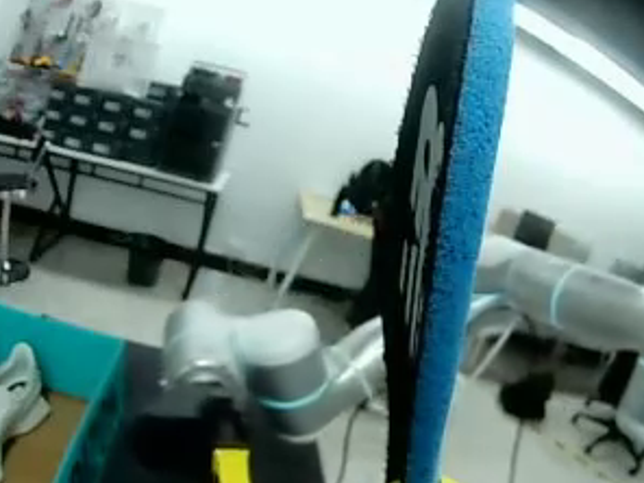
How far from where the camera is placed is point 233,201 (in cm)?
316.5

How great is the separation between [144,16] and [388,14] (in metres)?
1.648

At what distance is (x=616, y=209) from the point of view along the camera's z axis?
3.515 meters

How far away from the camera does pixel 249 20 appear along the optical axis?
2.809 metres

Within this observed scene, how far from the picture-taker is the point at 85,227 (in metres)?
3.123

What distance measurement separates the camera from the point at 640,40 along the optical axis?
2745 mm

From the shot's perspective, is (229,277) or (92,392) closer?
(92,392)

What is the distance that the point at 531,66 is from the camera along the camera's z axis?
3.113 meters

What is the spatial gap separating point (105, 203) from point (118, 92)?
892 mm

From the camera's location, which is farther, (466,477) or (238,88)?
(238,88)

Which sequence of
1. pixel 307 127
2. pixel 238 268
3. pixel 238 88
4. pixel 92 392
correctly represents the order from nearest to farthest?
1. pixel 92 392
2. pixel 238 88
3. pixel 307 127
4. pixel 238 268

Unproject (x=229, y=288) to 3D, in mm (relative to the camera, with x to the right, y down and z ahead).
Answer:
(-655, 311, 3186)

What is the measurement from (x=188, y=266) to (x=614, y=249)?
3.674 meters

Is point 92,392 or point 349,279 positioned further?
point 349,279

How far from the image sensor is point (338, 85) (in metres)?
3.001

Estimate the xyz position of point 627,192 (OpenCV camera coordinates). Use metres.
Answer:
(2.698, -0.533, 3.472)

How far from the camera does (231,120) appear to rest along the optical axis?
103.76 inches

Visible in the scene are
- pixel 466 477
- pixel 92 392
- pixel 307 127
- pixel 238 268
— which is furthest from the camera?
pixel 238 268

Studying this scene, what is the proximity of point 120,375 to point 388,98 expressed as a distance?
2.765m

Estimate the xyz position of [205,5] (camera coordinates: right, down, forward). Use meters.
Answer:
(-0.850, -1.581, 2.744)

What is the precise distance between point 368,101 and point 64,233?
241.0cm

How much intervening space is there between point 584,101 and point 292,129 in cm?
233.9

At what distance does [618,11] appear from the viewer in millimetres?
2662
